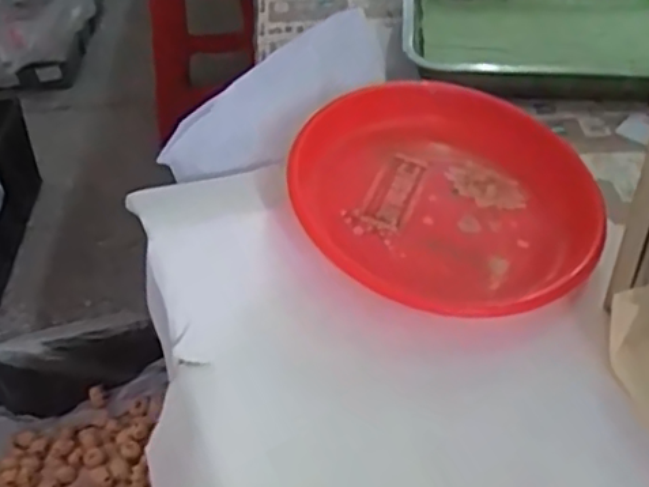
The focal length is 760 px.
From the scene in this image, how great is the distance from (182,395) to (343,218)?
0.175 meters

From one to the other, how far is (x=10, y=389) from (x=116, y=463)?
19.0 centimetres

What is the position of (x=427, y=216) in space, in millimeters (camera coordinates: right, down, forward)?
(78, -20, 578)

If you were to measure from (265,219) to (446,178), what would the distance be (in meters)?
0.153

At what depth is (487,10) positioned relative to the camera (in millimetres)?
863

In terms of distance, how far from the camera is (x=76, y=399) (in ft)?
3.523

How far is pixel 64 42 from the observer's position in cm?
214.6

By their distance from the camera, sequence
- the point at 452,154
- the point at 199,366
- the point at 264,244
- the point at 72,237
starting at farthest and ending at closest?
the point at 72,237
the point at 452,154
the point at 264,244
the point at 199,366

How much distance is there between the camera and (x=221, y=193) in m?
0.602

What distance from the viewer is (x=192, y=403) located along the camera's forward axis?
48.9 cm

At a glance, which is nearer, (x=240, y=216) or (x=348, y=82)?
(x=240, y=216)

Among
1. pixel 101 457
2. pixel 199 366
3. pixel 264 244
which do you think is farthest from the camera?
pixel 101 457

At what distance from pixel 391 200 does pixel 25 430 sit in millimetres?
726

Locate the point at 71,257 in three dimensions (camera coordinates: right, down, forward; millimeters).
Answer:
(-524, 30, 1570)

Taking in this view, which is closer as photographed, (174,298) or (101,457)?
(174,298)

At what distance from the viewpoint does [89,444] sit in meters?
1.025

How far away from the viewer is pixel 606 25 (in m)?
0.829

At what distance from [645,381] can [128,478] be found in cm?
69.5

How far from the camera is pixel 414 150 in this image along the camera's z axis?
0.634 metres

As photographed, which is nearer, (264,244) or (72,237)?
(264,244)

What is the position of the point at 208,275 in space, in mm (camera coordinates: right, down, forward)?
(-83, 23, 544)

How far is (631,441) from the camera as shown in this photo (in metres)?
0.445

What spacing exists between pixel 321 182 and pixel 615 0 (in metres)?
0.457
